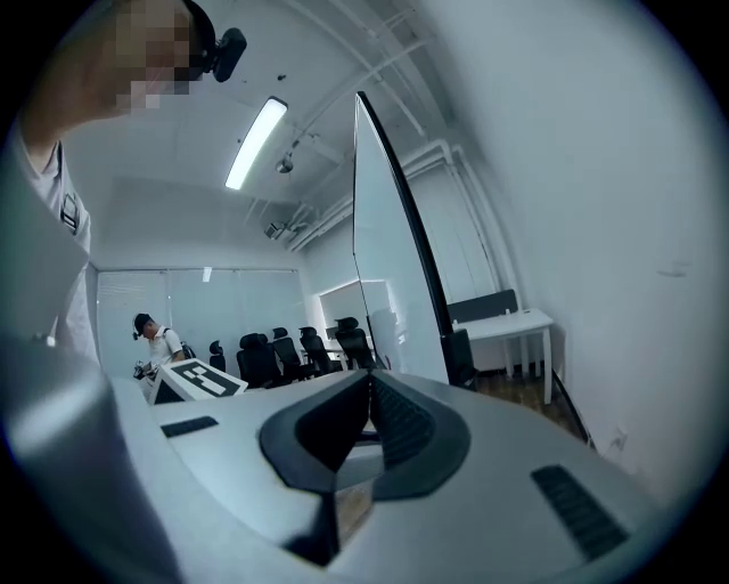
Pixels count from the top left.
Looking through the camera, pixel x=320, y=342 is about 2.3 meters away.
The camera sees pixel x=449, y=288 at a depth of 2.0 meters.
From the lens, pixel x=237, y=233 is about 2.7 meters away.
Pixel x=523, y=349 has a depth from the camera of 1.5 meters.
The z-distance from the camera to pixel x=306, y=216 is 3.1 meters.
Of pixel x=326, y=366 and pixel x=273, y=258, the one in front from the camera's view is pixel x=326, y=366.
